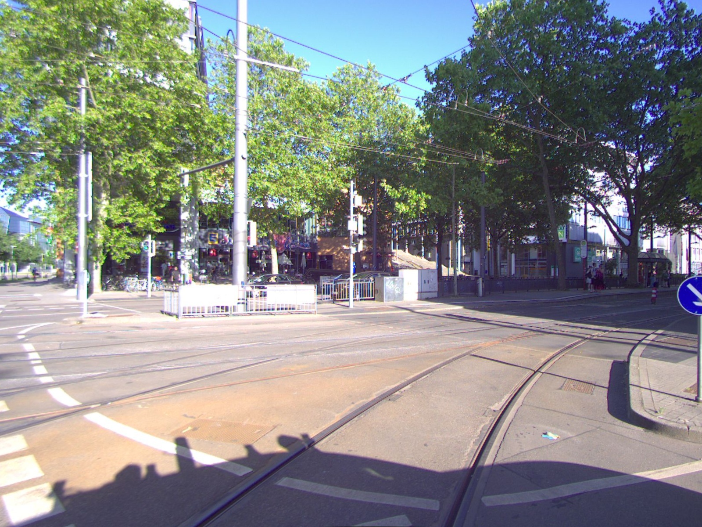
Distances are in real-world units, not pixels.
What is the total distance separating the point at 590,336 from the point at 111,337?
1027 cm

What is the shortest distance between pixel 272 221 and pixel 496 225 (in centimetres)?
2773

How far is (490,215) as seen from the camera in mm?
55301

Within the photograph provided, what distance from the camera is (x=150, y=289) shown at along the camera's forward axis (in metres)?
27.4

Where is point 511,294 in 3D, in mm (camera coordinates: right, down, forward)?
(8004, 1493, 21079)

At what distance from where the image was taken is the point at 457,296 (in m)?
19.9

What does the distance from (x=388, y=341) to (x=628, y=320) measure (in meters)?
8.08

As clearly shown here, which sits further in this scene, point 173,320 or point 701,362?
point 173,320

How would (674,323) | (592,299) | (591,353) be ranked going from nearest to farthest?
(591,353)
(674,323)
(592,299)

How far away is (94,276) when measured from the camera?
28.5 meters

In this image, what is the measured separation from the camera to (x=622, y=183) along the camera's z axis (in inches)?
1334

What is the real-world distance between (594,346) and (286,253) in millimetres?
56999

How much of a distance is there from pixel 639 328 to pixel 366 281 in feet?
38.0

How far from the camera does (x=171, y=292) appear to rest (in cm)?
1378

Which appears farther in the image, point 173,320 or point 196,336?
point 173,320

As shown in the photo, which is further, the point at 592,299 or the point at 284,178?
the point at 284,178

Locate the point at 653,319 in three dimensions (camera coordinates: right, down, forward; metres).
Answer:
(8.87, 1.57, 12.15)

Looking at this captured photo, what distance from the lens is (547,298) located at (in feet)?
67.9

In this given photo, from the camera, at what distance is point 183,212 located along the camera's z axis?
4317 centimetres

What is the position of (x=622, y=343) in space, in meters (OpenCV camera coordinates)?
(5.38, 1.51, 8.23)

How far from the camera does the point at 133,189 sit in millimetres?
32775

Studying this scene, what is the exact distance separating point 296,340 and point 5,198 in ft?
95.0

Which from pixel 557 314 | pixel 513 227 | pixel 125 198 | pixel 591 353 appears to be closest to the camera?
pixel 591 353
